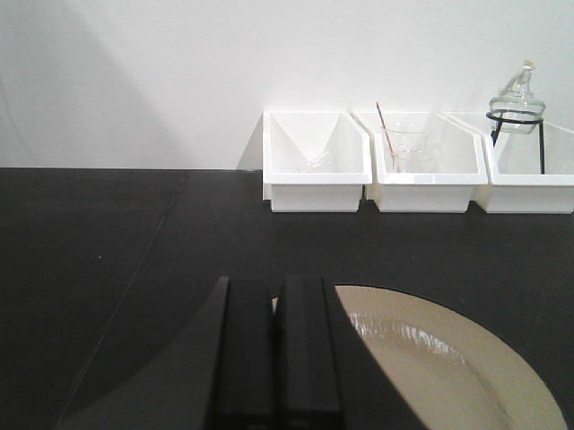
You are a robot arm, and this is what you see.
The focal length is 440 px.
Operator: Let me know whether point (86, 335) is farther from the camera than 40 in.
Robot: no
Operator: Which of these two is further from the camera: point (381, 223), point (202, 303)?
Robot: point (381, 223)
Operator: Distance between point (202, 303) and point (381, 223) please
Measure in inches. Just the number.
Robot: 11.6
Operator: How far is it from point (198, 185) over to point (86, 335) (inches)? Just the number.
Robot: 15.2
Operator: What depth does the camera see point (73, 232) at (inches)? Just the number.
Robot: 23.3
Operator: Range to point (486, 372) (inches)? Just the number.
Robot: 12.0
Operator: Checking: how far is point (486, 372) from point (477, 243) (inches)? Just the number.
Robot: 11.7
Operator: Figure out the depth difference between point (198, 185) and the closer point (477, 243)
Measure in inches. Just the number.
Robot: 7.3
